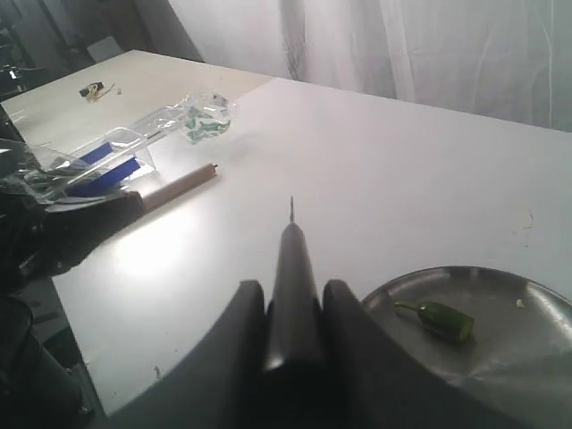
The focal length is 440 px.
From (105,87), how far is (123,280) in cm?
135.3

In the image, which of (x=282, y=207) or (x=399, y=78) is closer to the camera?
(x=282, y=207)

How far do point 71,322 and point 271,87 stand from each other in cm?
84.7

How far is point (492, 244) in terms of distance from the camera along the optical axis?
0.56 m

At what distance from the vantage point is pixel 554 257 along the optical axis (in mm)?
521

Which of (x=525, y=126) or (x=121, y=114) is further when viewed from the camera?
(x=121, y=114)

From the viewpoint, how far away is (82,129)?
144.3 cm

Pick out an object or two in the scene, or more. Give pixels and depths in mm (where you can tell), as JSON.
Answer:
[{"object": "blue box", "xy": [102, 170], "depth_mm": 940}, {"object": "knife", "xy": [293, 260]}, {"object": "wooden stick", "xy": [180, 186], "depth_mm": 891}, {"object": "chilli", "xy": [443, 319], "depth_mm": 459}]

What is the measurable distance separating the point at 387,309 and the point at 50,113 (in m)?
1.65

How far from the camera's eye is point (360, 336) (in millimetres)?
79

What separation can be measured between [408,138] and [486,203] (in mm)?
242

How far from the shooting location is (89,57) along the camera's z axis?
2909 mm

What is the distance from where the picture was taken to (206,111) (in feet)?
3.49

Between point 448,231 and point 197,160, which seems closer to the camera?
point 448,231

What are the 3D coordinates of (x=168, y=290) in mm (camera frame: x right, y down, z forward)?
(-175, 142, 660)

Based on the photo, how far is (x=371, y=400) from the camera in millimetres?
62

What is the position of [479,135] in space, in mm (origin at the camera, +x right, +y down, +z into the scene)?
(339, -106, 776)

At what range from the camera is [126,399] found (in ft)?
1.72
